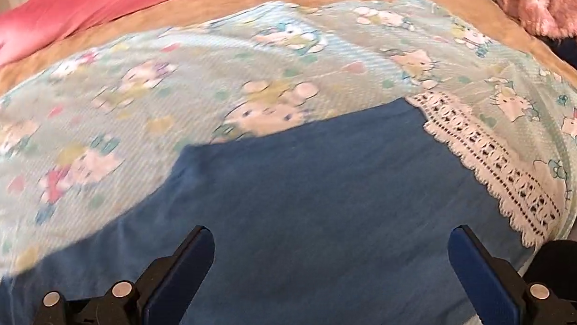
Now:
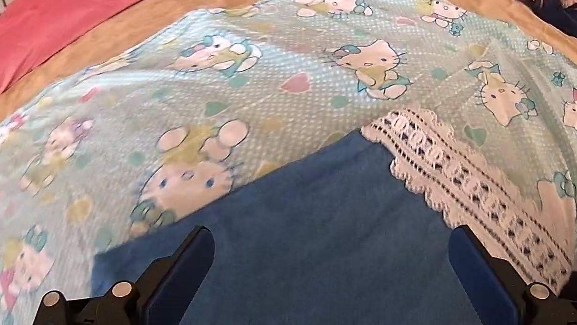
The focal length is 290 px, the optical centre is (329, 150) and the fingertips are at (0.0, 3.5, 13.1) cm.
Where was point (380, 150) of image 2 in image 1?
[418, 114]
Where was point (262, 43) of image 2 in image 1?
[330, 35]
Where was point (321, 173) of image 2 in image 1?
[375, 120]
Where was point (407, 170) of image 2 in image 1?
[436, 129]
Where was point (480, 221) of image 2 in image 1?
[487, 167]
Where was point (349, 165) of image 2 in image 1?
[395, 118]
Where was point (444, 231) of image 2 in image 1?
[461, 169]
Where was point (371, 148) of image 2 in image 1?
[411, 111]
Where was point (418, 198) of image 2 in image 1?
[443, 146]
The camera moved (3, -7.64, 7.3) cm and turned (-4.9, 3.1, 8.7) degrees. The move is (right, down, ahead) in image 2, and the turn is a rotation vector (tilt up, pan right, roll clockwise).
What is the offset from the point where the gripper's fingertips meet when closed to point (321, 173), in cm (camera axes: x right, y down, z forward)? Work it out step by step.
Match in image 1: (375, 120)
Lens distortion: small
With the camera's turn undone = (375, 120) rotated by (4.9, -3.1, -8.7) degrees = (353, 90)
Shift in y = 90 - 173 = -83 px
Pixels from centre = 90 - 150 = -60 px
Depth = (focal length * move down - pixels from centre * move ahead) / shift = (290 * (-7.64) - (-60) * 7.3) / (-83) = (-2215.6 - (-438)) / (-83) = -1777.6 / (-83) = 21.4 cm
Right of the camera = (x - centre x) * depth / focal length = (321 - 329) * 21.4 / 290 = -0.6 cm
Down from the camera = (y - centre y) * depth / focal length = (173 - 150) * 21.4 / 290 = 1.7 cm
Offset = (right, down, depth) - fingertips = (-0.6, 1.7, 21.4) - (0.0, 3.5, 13.1) = (-0.6, -1.8, 8.3) cm
Would closing now pinch that exact spot? no
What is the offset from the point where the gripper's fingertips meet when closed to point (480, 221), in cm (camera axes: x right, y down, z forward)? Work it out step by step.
Match in image 1: (487, 167)
Lens distortion: too large to triangulate
Estimated depth: about 18.0 cm
Right of the camera: about 10.6 cm
Down from the camera: about 5.1 cm
Offset = (right, down, depth) - fingertips = (10.6, 5.1, 18.0) - (0.0, 3.5, 13.1) = (10.6, 1.6, 4.9) cm
Would closing now pinch that exact spot? no
